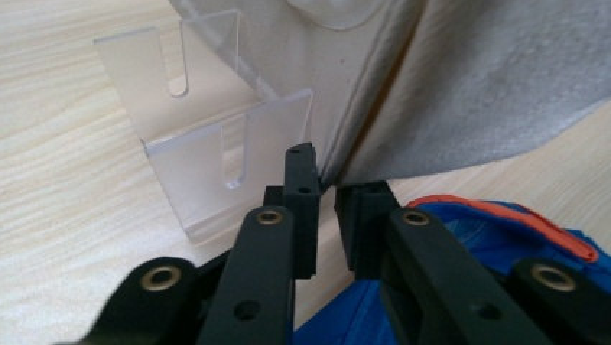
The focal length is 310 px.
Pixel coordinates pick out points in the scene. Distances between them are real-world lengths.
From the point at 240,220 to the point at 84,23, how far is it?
0.204 m

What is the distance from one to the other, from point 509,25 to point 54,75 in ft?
0.814

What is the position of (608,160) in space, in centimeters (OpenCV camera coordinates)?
(21.5, -0.8, 22.1)

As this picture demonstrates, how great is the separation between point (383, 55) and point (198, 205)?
9.6 centimetres

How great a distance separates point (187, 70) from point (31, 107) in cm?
10.7

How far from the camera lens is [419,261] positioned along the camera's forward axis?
0.201ft

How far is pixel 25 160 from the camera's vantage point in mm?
165

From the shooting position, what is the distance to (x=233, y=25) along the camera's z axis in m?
0.157

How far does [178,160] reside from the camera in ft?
0.353

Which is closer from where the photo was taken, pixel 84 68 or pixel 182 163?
pixel 182 163

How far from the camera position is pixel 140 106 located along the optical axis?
158mm

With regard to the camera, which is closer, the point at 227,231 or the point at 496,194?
the point at 227,231

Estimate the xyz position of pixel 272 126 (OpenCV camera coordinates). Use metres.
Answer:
(-0.012, -0.017, 0.117)

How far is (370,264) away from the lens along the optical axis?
0.087 meters

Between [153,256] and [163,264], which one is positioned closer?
[163,264]

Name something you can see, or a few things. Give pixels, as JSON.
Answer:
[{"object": "clear plastic stand", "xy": [207, 143]}]

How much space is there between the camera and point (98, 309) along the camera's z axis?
0.433 ft

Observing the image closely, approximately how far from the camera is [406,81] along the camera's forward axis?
3.10 inches
